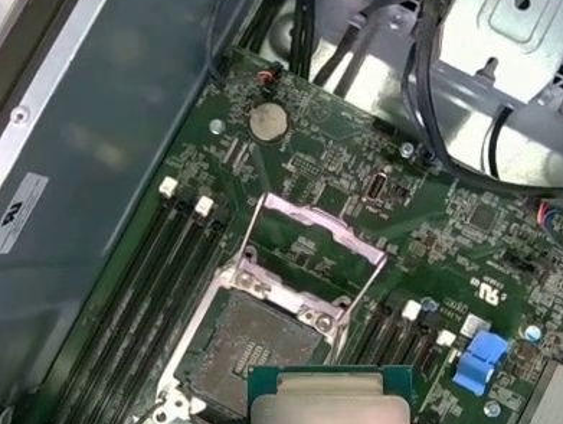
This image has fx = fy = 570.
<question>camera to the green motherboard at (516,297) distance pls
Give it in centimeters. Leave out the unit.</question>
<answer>29.3</answer>
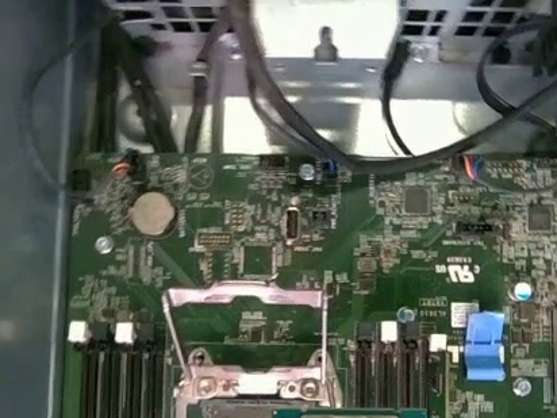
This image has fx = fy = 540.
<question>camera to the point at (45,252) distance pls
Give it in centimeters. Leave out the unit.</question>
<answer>24.0</answer>
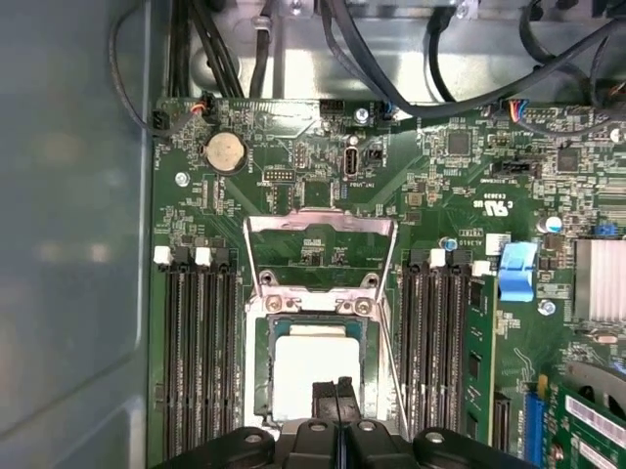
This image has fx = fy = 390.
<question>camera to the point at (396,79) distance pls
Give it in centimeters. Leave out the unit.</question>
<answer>21.9</answer>
